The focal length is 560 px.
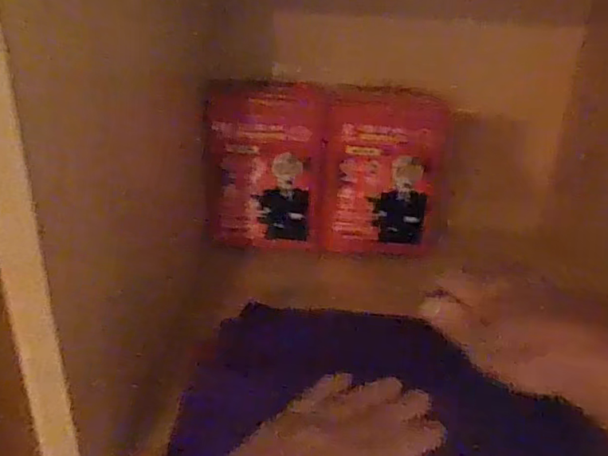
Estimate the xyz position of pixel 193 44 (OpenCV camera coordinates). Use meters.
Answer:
(-0.112, -0.186, 0.571)

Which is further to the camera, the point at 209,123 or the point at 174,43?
the point at 209,123

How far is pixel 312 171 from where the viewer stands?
663 millimetres

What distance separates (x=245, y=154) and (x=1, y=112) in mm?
418

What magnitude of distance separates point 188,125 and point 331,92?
16.5 centimetres

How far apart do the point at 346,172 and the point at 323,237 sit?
82 millimetres

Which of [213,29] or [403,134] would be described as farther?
[403,134]

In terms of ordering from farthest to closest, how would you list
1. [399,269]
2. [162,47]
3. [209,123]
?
[399,269] → [209,123] → [162,47]

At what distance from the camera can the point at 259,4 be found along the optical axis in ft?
1.965

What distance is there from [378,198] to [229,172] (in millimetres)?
179

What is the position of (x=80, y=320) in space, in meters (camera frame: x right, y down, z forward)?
(-0.202, 0.084, 0.511)

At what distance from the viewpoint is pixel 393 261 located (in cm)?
68.9

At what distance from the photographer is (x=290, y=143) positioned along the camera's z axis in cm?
65.1

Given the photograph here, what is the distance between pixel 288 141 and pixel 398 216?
0.523 feet

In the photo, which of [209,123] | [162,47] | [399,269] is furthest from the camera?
[399,269]

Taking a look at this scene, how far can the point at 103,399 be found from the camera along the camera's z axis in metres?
0.519

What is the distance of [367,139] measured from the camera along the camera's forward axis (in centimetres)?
65.5

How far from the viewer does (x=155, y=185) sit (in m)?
0.586

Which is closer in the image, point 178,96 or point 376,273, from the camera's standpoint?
point 178,96

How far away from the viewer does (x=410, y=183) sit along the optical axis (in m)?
0.669

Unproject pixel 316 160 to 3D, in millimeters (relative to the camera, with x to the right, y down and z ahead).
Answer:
(15, -79, 660)

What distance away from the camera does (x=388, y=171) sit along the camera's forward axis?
0.666 m

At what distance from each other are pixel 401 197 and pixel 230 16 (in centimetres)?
28.0
